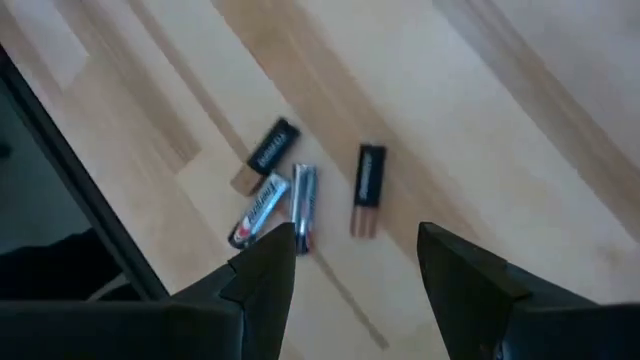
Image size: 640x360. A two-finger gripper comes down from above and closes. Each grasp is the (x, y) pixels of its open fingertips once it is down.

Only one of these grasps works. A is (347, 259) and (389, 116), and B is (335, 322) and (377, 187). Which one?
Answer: A

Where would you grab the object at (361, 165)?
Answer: [[335, 186], [403, 195]]

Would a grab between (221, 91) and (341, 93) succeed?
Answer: No

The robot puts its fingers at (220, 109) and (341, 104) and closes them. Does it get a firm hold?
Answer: No

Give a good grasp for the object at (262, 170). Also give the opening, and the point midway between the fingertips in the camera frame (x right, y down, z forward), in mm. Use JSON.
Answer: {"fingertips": [[221, 179], [337, 192]], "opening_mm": 71, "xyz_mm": [-27, 1, 187]}

